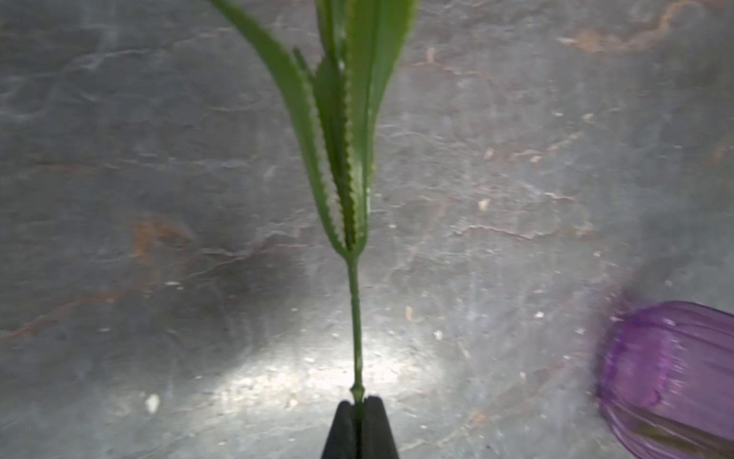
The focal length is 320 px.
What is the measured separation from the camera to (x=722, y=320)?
20.8cm

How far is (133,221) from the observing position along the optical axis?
10.8cm

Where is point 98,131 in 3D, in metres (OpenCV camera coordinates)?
(-0.088, -0.030, 0.103)

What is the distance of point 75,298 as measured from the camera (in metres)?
0.103

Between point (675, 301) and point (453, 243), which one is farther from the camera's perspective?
point (675, 301)

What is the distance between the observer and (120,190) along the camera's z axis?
0.348 ft

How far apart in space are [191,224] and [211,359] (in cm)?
4.9

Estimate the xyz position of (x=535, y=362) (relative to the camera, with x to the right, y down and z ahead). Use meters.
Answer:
(0.101, 0.075, 0.192)

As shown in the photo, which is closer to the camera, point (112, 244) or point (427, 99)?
point (112, 244)

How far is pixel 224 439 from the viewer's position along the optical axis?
124 millimetres

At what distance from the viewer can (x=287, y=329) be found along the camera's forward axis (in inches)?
5.17

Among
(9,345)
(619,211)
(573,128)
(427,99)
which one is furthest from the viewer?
(619,211)

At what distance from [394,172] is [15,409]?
15.7 cm

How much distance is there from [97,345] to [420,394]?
0.139m

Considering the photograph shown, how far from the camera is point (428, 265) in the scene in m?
0.157

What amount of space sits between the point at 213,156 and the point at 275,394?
9.4 centimetres

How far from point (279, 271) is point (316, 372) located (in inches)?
1.81

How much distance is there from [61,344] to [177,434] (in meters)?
0.050

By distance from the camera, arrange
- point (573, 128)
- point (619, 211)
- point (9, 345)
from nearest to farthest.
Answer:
point (9, 345), point (573, 128), point (619, 211)

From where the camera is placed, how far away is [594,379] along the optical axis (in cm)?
21.6

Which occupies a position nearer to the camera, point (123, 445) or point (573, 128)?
point (123, 445)

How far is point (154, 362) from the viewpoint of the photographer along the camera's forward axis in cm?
11.3

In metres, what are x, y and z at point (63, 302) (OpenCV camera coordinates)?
(-0.101, 0.023, 0.101)
